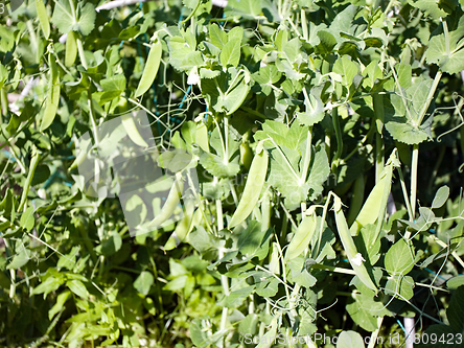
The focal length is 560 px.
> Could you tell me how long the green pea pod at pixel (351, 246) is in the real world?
~7.9 cm.
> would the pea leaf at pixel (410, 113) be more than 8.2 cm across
No.
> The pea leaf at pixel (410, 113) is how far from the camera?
~45.8 cm.
